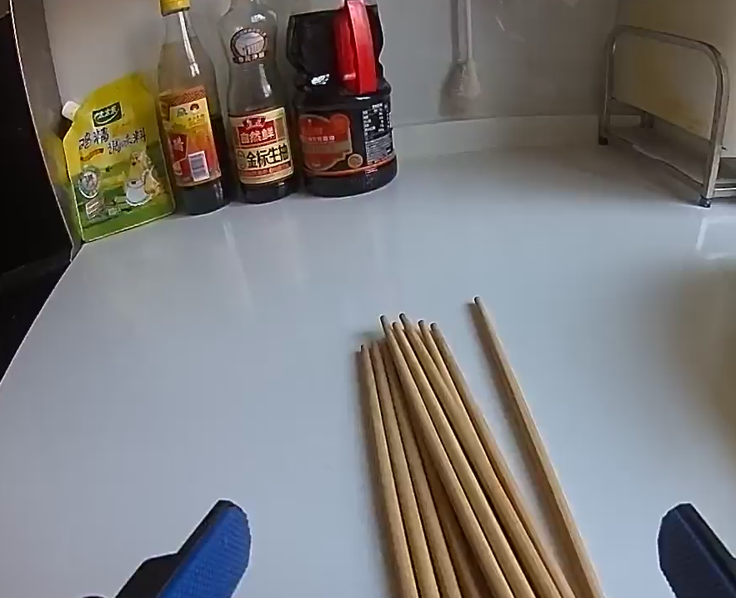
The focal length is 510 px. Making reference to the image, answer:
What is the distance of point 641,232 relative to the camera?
390 millimetres

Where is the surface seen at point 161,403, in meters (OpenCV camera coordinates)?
(-0.128, 0.059, 0.290)

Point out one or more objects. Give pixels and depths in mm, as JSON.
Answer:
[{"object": "white tabletop", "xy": [207, 405], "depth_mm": 281}, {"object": "chopsticks", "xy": [490, 539], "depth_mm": 177}]

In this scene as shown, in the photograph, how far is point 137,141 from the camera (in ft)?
1.714

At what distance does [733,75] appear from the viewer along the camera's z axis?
35.0 cm

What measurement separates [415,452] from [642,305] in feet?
0.630

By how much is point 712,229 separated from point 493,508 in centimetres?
36.1

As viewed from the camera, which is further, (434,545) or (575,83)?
(575,83)

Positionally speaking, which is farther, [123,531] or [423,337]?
[423,337]

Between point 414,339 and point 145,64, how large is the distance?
461mm

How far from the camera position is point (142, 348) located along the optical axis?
0.343m

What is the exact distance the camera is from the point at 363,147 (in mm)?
488

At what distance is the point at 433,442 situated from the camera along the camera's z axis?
221mm

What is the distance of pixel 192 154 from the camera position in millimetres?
497

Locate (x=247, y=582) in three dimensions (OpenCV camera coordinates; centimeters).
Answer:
(-5.5, 11.5, 18.6)

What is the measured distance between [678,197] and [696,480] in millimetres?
366

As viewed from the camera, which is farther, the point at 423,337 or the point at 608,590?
the point at 423,337

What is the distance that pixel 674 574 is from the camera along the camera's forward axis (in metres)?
0.079
